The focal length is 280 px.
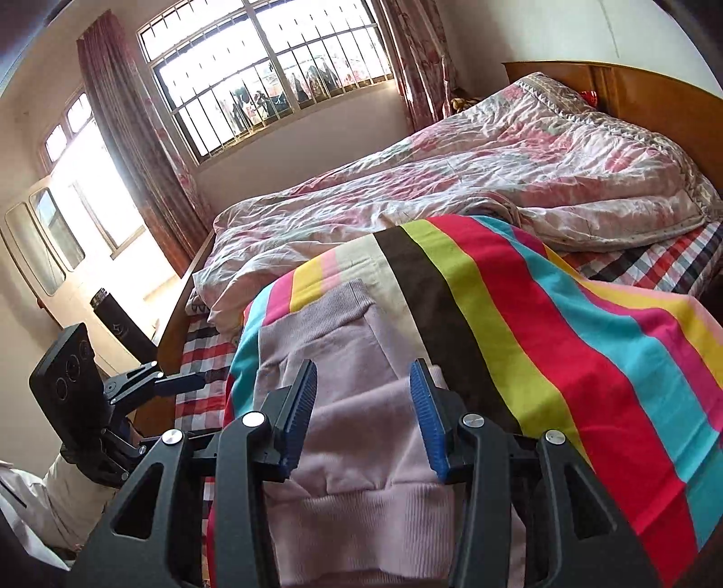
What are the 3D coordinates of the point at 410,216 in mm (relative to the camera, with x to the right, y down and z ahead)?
(100, -180, 578)

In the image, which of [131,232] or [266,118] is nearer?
[266,118]

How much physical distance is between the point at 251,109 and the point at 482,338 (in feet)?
6.997

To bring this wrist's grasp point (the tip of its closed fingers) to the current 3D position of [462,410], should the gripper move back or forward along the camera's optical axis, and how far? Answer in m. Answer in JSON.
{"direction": "back", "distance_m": 0.044}

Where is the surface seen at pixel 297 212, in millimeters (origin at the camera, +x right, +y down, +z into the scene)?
(-267, -349, 1054)

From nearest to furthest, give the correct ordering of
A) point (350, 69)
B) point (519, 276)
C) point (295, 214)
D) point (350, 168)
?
1. point (519, 276)
2. point (295, 214)
3. point (350, 168)
4. point (350, 69)

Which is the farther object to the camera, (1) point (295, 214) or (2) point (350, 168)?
(2) point (350, 168)

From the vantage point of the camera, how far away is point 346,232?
2.142 ft

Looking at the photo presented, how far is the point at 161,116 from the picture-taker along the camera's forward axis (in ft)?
4.070

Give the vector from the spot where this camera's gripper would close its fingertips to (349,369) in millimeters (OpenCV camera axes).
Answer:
(-13, 23, 108)

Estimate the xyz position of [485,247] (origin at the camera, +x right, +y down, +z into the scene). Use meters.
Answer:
(0.147, -0.064, 0.309)

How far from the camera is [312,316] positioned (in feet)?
1.000

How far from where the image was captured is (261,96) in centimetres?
150.3

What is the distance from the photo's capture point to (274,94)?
4.992 feet

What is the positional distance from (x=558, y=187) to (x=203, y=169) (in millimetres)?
2077

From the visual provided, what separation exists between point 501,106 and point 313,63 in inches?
54.69

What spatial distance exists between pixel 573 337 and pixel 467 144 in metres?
1.153

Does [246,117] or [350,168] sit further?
[246,117]

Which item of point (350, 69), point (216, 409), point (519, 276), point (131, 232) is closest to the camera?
point (519, 276)

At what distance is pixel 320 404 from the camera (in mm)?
223

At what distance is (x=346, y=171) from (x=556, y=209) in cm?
95.3

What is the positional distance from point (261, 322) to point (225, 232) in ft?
3.097

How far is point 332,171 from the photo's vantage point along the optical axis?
4.177ft

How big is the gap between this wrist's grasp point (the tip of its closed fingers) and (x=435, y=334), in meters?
0.125

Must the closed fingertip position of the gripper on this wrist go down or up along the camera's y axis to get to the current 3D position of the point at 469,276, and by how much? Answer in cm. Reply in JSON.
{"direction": "up", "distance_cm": 6.2}

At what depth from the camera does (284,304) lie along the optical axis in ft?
1.153

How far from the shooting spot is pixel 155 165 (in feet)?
4.385
